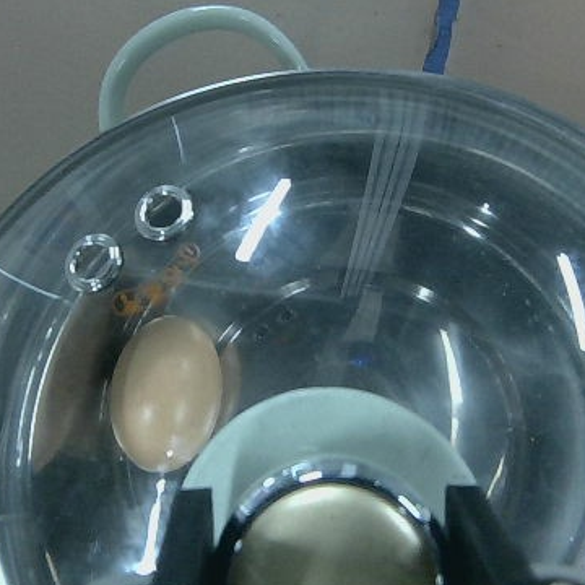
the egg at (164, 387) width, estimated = 4 cm
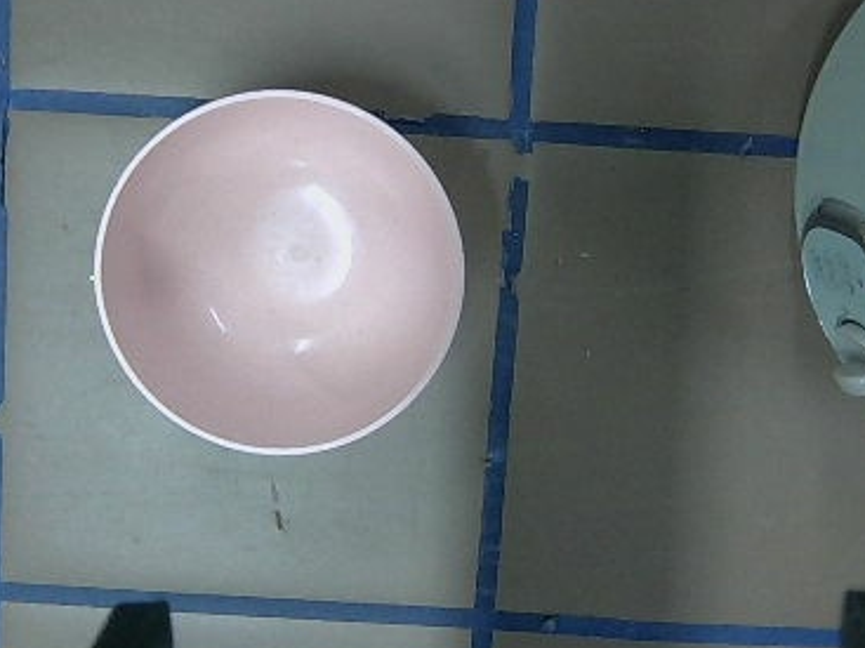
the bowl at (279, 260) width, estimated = 15 cm
